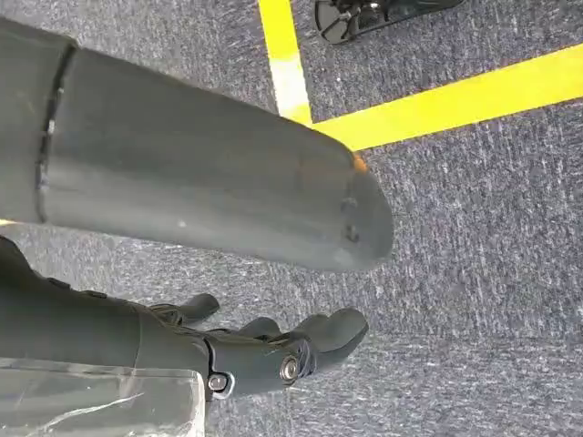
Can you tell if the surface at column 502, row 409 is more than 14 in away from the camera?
yes
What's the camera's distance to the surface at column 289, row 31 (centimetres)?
63.7 cm
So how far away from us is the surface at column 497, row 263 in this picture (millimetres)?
541 mm
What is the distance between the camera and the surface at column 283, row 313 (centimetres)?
73.3 cm
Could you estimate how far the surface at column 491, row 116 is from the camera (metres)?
0.517 m
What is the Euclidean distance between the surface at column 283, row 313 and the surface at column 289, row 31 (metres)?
0.489 m
